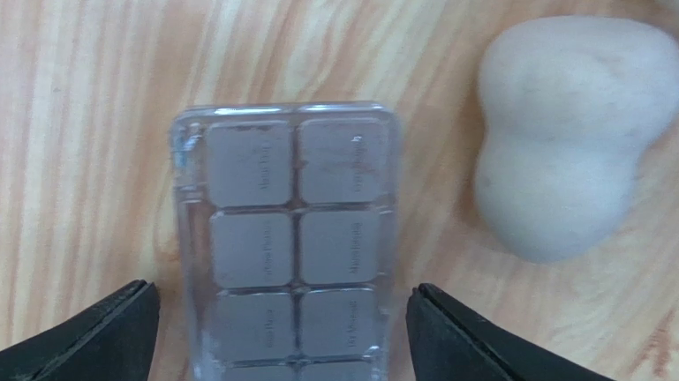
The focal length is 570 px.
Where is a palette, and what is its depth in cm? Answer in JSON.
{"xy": [288, 168], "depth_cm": 12.9}
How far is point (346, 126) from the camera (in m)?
0.13
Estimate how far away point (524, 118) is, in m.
0.11
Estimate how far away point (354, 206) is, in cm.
13.5
